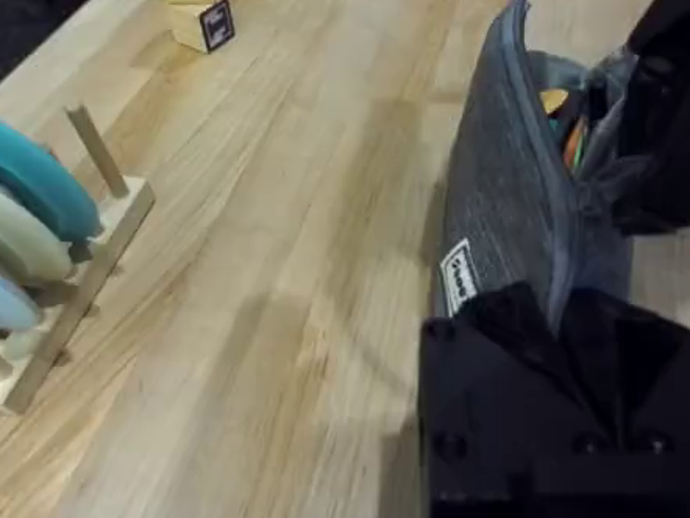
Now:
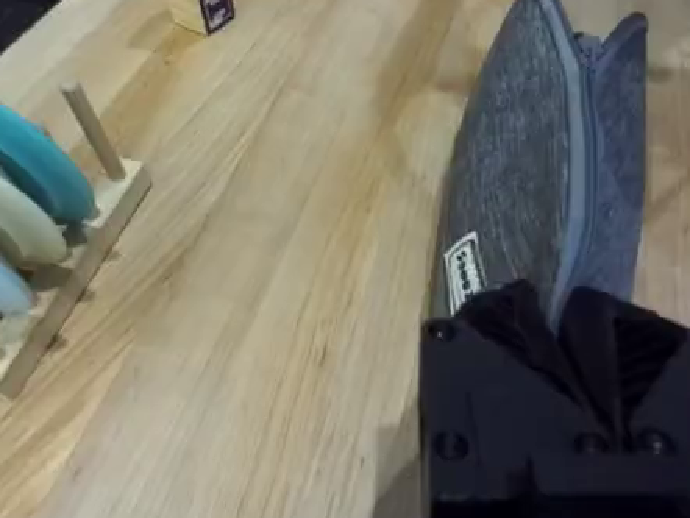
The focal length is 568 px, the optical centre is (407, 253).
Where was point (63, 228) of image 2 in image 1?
[68, 245]
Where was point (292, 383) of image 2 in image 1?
[294, 393]
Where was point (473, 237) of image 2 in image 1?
[465, 244]
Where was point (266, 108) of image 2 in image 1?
[266, 123]
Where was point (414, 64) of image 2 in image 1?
[411, 77]
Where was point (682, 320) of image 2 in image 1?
[683, 321]
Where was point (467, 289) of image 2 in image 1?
[463, 296]
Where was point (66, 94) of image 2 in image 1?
[69, 114]
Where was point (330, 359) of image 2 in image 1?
[331, 369]
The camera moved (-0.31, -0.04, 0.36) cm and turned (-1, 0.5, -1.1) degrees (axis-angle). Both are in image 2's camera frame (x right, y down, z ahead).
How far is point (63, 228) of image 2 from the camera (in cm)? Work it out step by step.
Same point in image 1: (68, 245)
Lens distortion: small
Without the rotation = (68, 245) rotated by (1, -0.5, 1.1) degrees = (61, 228)
Disparity in x = 61 - 63 = -2 px, too small to triangulate
Depth ~ 25.5 cm
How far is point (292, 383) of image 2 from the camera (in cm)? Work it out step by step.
Same point in image 1: (294, 393)
Lens distortion: small
Without the rotation = (294, 393) rotated by (1, -0.5, 1.1) degrees = (287, 381)
Disparity in x = 287 - 292 = -5 px, too small to triangulate
Depth ~ 24.6 cm
